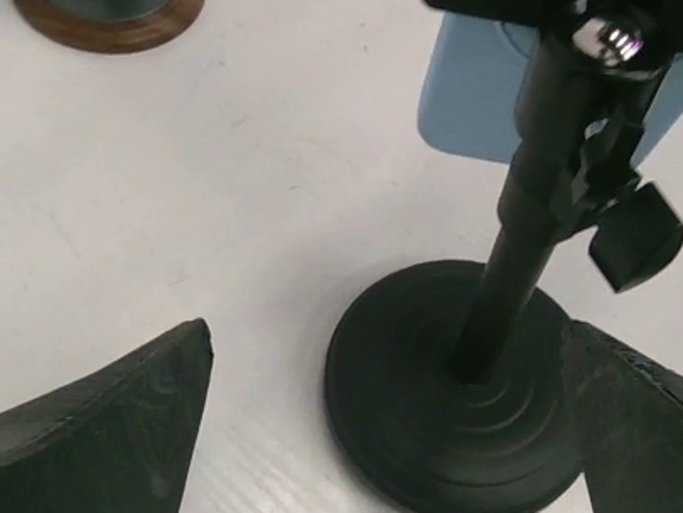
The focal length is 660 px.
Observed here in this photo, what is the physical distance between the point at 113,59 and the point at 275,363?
17.0cm

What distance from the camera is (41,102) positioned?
0.31 m

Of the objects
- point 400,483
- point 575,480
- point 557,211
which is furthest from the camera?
point 575,480

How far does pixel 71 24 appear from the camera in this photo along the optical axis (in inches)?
12.72

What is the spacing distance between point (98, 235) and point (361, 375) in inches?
4.91

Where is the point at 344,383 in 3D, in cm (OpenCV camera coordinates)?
(0.2, 5.0, 26.2)

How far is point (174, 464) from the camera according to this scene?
0.13m

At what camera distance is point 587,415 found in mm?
128

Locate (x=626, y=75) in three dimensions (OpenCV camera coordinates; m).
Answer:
(0.053, -0.034, 0.119)

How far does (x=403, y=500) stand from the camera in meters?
0.24

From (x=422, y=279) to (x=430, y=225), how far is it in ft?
0.12

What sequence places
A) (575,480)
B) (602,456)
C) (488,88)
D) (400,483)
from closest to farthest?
(602,456) → (488,88) → (400,483) → (575,480)

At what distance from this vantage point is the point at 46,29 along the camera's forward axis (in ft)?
1.06

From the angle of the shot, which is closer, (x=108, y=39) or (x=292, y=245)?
(x=292, y=245)

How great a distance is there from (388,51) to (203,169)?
0.12m

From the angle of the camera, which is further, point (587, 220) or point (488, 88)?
point (488, 88)

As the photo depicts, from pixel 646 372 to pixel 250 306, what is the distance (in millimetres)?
196

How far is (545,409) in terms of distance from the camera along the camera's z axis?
263mm

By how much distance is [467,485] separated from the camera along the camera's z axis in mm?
248

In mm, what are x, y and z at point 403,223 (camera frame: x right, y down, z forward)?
(30, -15, 311)

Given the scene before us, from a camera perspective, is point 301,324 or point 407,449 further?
point 301,324

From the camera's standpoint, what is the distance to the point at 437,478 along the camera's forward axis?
24.7cm

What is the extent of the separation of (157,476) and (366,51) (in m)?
0.28
